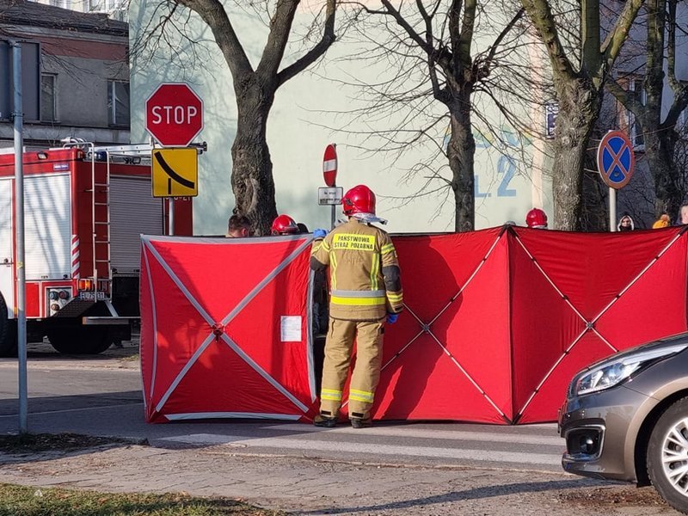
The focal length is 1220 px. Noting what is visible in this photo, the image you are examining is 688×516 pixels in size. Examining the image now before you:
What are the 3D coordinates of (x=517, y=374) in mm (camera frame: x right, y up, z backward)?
(1487, -1000, -10508)

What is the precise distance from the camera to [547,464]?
27.0 ft

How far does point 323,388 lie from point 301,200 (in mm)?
22591

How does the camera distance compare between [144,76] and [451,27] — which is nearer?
[451,27]

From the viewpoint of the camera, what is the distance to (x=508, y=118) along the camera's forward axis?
2205 centimetres

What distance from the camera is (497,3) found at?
80.1 ft

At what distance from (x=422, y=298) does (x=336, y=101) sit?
2156 centimetres

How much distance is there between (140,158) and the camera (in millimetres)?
19156

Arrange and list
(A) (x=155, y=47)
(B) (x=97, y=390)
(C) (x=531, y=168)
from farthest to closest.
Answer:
(C) (x=531, y=168)
(A) (x=155, y=47)
(B) (x=97, y=390)

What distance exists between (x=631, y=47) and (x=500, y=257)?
19498 millimetres

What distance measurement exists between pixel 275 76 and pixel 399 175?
44.5 ft

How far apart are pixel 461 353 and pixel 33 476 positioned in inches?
160

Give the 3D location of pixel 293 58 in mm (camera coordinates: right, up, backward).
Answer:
(-1315, 5225, -32000)

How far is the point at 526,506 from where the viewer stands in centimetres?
685

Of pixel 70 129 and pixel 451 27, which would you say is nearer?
pixel 451 27

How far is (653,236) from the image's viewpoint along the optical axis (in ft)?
35.2

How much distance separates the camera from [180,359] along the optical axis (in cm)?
1098

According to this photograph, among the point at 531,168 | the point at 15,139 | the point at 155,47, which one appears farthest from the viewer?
the point at 531,168

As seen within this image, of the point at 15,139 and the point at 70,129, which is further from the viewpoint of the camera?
the point at 70,129

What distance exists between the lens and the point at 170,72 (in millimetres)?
35188

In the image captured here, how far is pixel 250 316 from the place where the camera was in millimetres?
10961

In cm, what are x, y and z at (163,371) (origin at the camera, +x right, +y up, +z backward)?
(-162, -102, -1099)

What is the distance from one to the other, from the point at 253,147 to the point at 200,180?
1804cm
